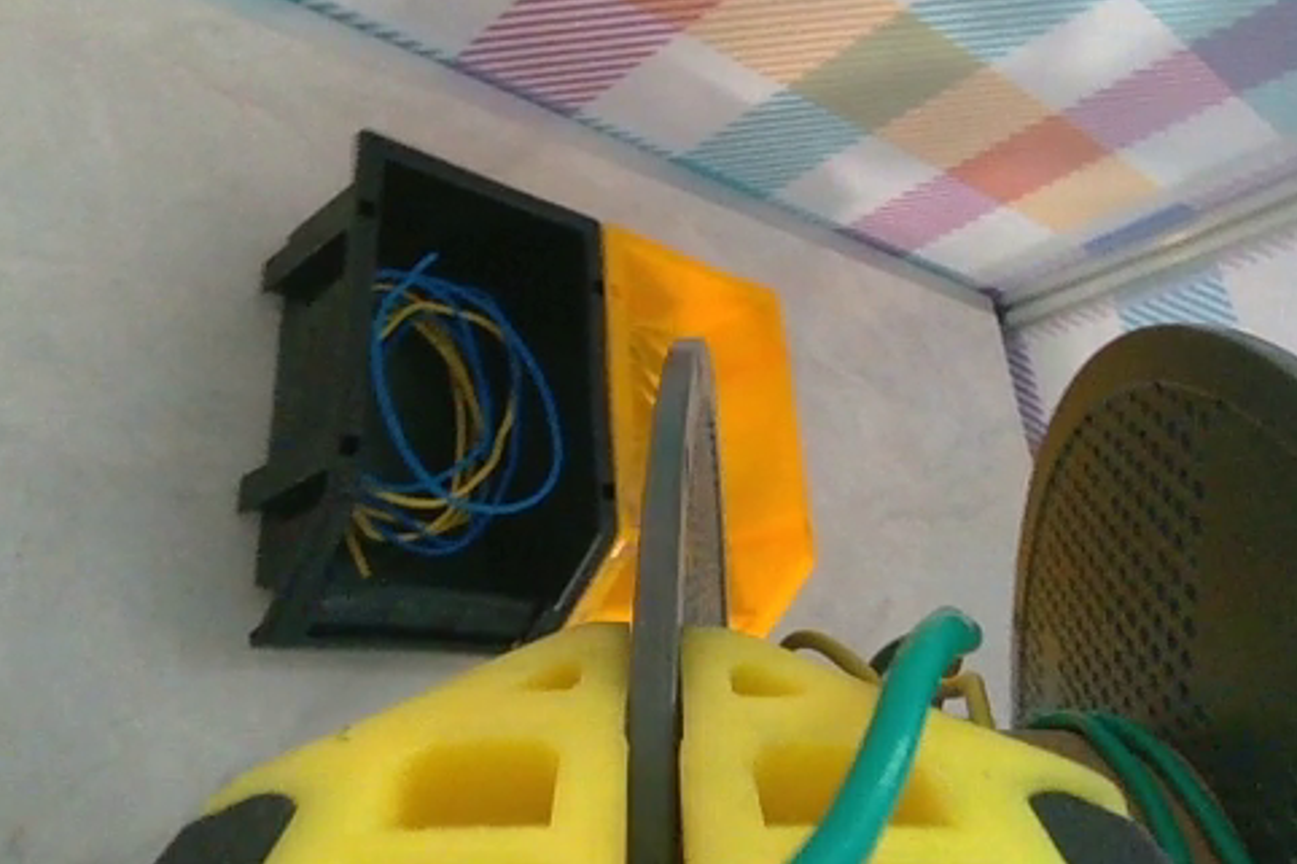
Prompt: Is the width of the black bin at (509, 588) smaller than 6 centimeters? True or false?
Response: false

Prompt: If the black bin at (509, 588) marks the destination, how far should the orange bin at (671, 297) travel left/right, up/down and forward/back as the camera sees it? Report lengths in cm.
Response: left by 6.8 centimeters, down by 11.7 centimeters and back by 8.6 centimeters

